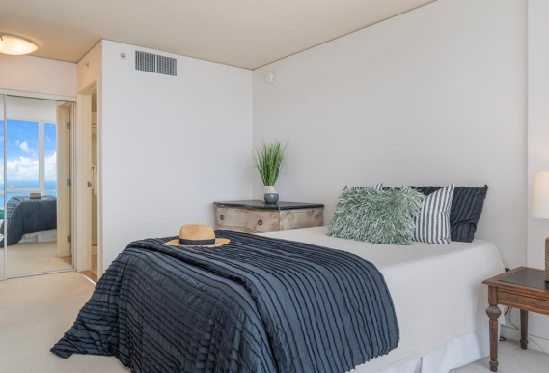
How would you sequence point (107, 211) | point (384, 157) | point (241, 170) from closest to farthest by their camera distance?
point (384, 157) < point (107, 211) < point (241, 170)

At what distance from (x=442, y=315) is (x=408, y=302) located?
32 centimetres

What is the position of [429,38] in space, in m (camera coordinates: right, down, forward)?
(1.26, -1.20, 3.24)

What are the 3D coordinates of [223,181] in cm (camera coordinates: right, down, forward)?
(-63, -7, 517)

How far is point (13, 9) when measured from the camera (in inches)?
139

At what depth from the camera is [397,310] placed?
1.95 m

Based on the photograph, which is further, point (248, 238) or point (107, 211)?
point (107, 211)

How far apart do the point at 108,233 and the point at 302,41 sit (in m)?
2.81

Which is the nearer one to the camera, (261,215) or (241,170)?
(261,215)

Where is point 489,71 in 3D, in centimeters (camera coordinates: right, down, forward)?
(156, -83, 287)

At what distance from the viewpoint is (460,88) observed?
9.95ft

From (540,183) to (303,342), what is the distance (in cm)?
161

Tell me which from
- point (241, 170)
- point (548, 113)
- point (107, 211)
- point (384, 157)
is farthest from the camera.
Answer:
point (241, 170)

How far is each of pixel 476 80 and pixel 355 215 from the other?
136cm

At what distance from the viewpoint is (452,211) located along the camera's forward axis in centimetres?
278

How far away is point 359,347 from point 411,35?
8.84ft

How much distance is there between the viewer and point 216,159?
16.7 feet

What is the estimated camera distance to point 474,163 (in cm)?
295

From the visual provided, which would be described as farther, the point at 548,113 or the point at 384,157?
the point at 384,157

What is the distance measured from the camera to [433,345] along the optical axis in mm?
2106

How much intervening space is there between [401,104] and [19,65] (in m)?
4.21

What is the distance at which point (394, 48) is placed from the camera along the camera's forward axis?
11.6 ft

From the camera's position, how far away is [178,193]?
479 cm
